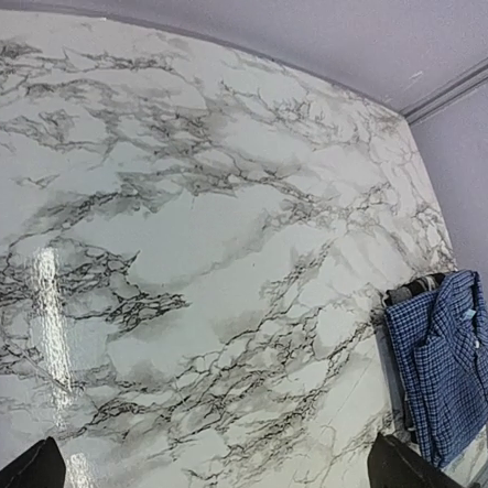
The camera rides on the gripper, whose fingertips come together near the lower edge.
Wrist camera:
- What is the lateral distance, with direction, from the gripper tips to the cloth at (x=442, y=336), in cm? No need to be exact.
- Just about 27 cm to the right.
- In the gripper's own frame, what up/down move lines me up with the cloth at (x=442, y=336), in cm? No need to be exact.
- Move the gripper 14 cm down.
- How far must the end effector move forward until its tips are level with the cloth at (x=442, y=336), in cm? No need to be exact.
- Roughly 26 cm.
